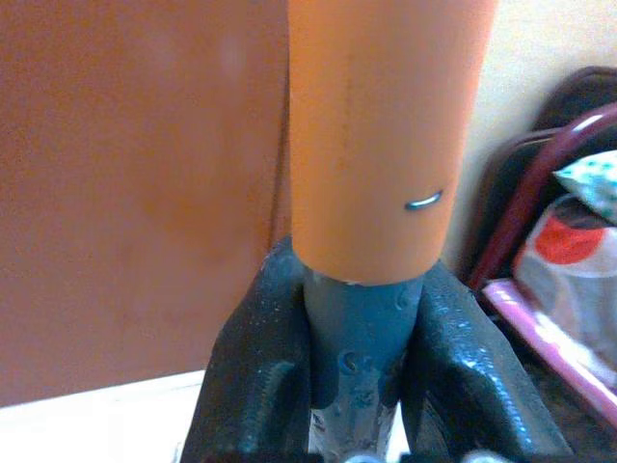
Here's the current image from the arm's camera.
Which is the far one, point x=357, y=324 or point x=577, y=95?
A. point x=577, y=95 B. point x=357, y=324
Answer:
A.
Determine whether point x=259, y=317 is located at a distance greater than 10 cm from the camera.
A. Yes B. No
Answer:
B.
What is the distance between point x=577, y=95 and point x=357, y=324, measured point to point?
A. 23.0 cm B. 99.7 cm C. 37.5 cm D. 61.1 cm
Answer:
B.
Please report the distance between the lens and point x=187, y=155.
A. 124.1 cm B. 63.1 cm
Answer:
B.
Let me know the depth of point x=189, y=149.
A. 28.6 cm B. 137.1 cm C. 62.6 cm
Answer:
C.
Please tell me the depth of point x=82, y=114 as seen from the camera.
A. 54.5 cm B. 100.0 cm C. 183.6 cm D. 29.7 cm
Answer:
A.
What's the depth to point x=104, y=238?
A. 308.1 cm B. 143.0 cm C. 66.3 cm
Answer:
C.
